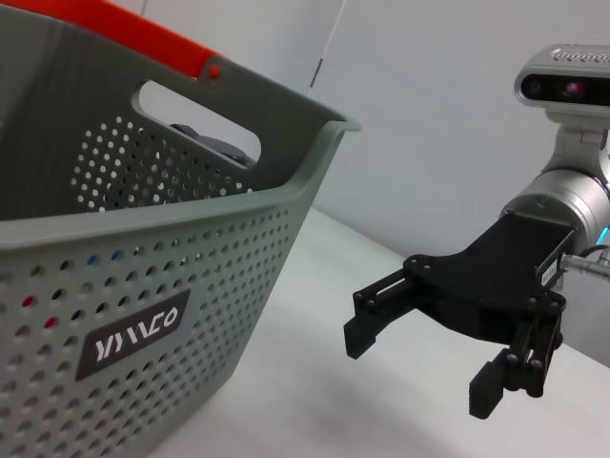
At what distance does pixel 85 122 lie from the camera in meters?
0.443

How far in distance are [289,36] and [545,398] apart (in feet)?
1.722

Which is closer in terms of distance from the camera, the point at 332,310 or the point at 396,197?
the point at 332,310

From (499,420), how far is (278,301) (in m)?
0.218

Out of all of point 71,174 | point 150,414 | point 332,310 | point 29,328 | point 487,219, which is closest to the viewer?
point 29,328

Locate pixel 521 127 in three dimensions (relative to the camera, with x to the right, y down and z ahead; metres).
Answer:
(0.303, -0.143, 0.795)

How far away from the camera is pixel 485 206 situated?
0.832 meters

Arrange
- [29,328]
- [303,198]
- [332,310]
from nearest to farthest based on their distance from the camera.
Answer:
[29,328] < [303,198] < [332,310]

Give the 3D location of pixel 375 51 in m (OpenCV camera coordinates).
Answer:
(0.110, -0.262, 0.841)

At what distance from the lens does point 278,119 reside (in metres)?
0.392

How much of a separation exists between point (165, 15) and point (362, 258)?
386 millimetres

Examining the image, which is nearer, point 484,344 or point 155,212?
point 155,212

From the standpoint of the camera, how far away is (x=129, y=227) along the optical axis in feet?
0.589

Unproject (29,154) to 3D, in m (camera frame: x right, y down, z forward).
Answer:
(-0.205, -0.060, 0.445)

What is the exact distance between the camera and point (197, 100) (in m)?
0.415

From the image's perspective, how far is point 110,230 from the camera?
6.79 inches

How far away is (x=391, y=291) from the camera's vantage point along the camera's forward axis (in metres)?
0.375

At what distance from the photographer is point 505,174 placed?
0.814 meters

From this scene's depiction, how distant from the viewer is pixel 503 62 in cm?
78.7

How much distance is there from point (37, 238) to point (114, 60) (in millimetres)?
312

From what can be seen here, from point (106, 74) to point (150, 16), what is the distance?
12.2 centimetres

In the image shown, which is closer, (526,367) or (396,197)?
(526,367)

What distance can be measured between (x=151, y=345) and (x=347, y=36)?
27.78 inches
